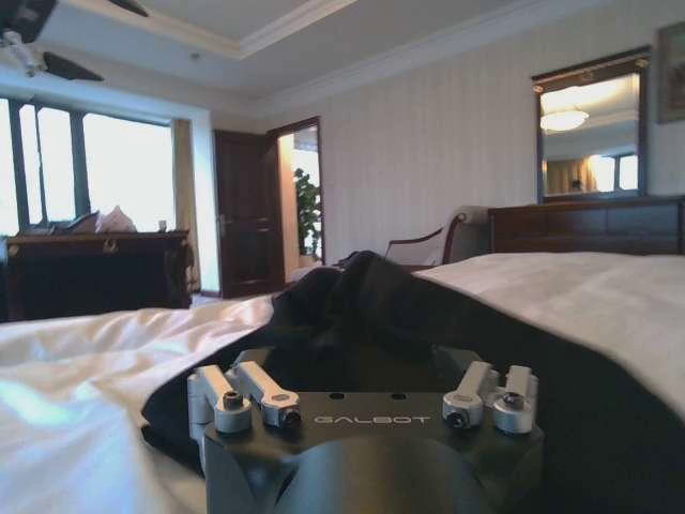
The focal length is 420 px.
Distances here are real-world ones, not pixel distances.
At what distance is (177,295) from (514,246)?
251.8 centimetres

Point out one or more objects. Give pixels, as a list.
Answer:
- shirt [375, 301]

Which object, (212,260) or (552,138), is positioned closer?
(552,138)

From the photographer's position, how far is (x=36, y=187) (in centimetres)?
388.1

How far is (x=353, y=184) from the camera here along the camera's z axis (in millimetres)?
4372

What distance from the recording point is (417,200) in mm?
3906

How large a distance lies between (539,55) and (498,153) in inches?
30.11

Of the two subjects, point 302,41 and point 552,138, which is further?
point 302,41

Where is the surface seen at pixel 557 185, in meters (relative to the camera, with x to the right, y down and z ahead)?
(1.636, -0.559, 3.114)

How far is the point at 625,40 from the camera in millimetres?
2802

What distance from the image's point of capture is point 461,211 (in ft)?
9.641

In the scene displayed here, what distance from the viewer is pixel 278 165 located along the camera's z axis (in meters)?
5.079

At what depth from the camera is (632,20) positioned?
2.777 meters

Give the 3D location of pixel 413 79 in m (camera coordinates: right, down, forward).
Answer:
(0.698, -1.668, 3.851)

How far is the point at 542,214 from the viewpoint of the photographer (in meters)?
2.802

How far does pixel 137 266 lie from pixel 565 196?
10.328 ft

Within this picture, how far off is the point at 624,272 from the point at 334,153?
3.869m

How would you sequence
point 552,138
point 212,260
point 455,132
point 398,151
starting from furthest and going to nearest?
point 212,260, point 398,151, point 455,132, point 552,138
